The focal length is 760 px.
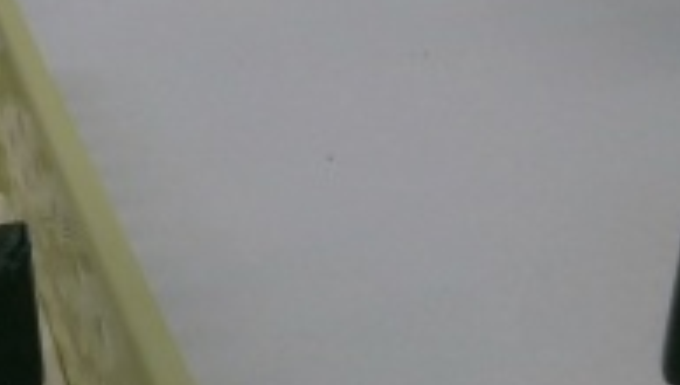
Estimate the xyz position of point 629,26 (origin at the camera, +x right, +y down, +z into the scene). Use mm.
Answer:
(137, -80, 381)

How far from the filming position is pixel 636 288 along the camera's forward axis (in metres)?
0.249

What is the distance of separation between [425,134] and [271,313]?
0.107 m

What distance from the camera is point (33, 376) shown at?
0.087 m

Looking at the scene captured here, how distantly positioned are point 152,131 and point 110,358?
162 millimetres

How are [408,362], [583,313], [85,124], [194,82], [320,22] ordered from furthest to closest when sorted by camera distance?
[320,22]
[194,82]
[85,124]
[583,313]
[408,362]

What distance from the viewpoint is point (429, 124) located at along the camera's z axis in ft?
0.983

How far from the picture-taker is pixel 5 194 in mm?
210

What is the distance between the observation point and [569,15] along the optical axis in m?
0.382

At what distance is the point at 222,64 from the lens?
1.026ft

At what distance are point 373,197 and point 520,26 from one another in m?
0.149

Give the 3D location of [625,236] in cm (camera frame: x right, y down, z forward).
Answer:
(9.6, 1.5, 26.7)

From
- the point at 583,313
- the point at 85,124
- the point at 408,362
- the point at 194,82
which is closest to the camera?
the point at 408,362

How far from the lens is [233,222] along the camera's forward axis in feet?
0.804

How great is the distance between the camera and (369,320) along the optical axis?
0.734 ft

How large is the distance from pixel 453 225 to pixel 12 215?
140 mm

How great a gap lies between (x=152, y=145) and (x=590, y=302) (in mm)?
155

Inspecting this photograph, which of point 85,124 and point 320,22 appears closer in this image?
point 85,124

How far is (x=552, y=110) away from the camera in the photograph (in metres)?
0.319

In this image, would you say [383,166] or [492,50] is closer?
[383,166]

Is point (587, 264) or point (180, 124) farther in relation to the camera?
point (180, 124)

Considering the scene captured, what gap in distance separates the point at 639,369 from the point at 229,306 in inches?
4.69

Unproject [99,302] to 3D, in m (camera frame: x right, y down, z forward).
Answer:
(-0.040, 0.018, 0.124)
